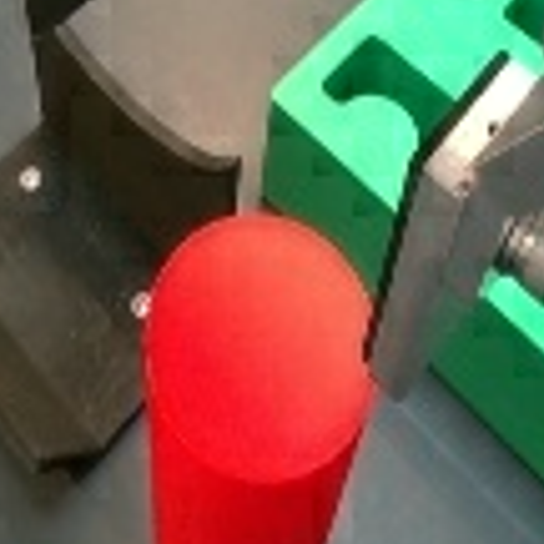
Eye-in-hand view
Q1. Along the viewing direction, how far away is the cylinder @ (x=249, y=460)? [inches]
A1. 6.0 in

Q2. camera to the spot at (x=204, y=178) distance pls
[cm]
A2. 30.4 cm

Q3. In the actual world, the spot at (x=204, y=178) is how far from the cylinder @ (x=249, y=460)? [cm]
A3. 16.2 cm

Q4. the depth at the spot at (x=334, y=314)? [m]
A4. 0.170 m

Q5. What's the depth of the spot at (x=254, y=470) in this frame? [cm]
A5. 15.2 cm

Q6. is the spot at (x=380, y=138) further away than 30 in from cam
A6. no

